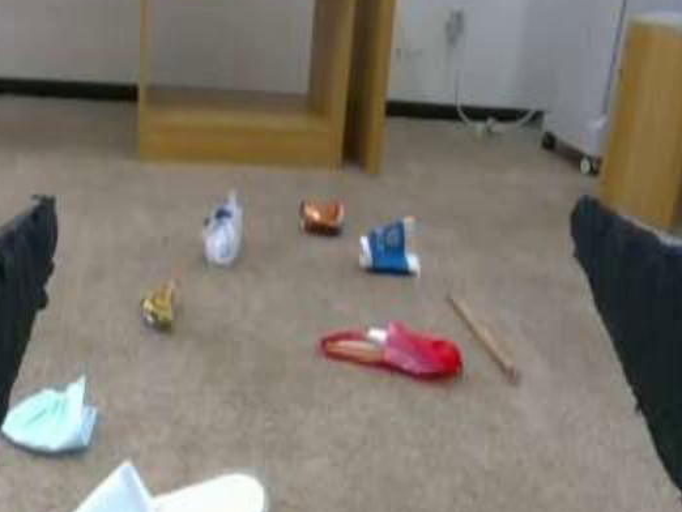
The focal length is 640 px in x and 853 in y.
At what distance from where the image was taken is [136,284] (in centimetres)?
109.6

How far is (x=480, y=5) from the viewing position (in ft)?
7.962

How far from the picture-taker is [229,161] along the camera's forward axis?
1.707 meters

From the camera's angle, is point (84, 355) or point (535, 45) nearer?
point (84, 355)

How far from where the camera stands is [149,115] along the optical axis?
1.652m

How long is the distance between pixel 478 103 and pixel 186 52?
1.154 m

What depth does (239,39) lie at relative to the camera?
86.49 inches

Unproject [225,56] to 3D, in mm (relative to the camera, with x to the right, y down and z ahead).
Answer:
(-420, -539, 2197)

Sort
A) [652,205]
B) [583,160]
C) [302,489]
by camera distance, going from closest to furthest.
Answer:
[302,489] < [652,205] < [583,160]

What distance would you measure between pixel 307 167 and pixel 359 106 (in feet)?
0.672

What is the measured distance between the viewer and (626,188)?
5.891 feet

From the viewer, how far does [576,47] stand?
214.9 centimetres

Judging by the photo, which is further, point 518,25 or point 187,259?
point 518,25

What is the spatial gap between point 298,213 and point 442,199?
0.430 meters

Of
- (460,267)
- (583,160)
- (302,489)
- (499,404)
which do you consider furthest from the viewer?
(583,160)

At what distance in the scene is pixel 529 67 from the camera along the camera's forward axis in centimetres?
254.8

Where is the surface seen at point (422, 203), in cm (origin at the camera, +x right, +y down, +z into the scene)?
(20.7, -10.5, 166.7)

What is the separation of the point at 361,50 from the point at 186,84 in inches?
28.31

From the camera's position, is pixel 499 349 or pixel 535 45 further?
pixel 535 45

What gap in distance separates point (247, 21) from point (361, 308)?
1.315m

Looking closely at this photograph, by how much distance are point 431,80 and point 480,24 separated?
0.792 feet

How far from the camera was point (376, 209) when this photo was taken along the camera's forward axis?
1.581 metres

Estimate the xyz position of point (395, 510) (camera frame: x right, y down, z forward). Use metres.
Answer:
(0.061, 0.224, 0.755)
